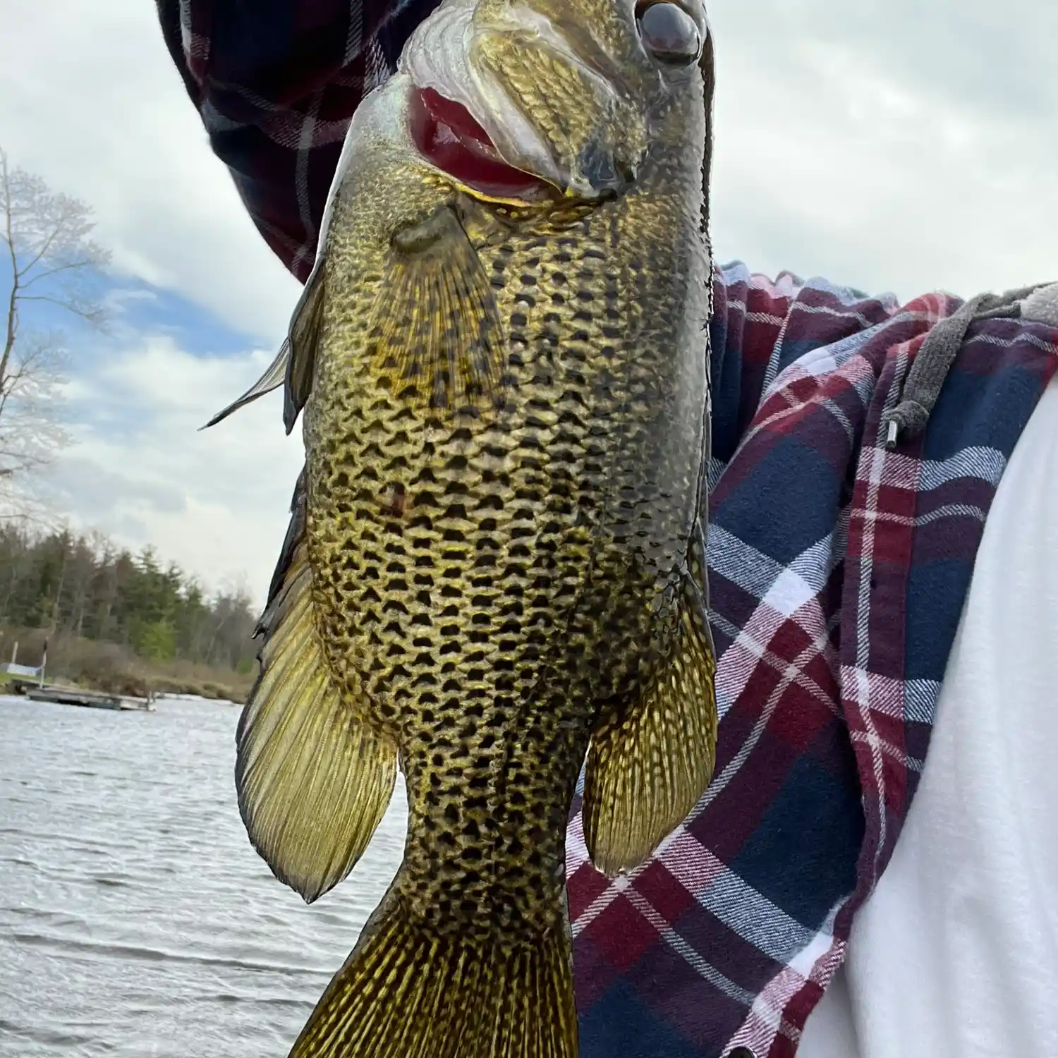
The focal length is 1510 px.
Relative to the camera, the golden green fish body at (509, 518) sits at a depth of 27.2 cm.
